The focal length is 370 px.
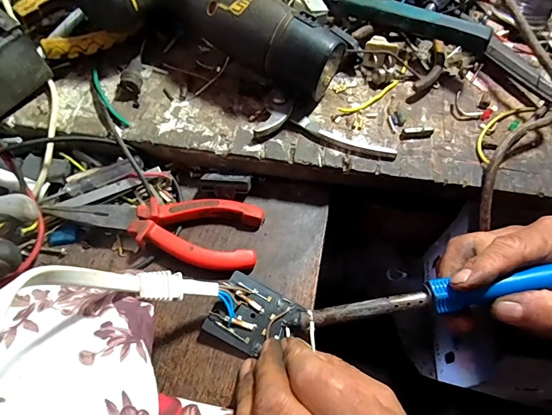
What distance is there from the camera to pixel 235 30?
27.0cm

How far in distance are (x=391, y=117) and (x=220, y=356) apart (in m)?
0.216

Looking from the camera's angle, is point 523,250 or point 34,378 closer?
point 34,378

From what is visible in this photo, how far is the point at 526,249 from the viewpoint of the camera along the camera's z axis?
0.221m

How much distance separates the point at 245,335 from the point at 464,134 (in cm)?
22.3

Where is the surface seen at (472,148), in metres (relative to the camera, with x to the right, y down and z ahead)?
(0.150, -0.044, 0.282)

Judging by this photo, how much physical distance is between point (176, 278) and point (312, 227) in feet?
0.369

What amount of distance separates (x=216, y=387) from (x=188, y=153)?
0.164m

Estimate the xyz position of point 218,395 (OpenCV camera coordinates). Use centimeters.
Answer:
(-3.5, 11.6, 22.3)

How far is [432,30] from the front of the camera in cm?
30.5

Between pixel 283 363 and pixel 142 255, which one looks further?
pixel 142 255

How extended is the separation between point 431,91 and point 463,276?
0.170 metres

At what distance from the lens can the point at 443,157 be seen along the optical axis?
0.279 metres

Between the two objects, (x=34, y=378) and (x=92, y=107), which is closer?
(x=34, y=378)

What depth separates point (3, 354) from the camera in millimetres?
165

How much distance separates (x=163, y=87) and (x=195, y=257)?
145 millimetres

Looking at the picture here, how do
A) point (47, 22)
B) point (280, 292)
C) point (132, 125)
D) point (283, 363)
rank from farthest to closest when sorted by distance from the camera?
point (47, 22), point (132, 125), point (280, 292), point (283, 363)

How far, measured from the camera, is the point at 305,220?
0.941 feet

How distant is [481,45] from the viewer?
29.2 cm

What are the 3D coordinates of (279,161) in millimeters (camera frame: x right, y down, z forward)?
(3, -33, 277)

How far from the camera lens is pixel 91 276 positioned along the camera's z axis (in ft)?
0.561

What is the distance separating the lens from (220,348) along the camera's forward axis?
0.776 ft

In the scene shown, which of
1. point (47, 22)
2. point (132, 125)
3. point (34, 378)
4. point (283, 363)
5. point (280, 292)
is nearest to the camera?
point (34, 378)
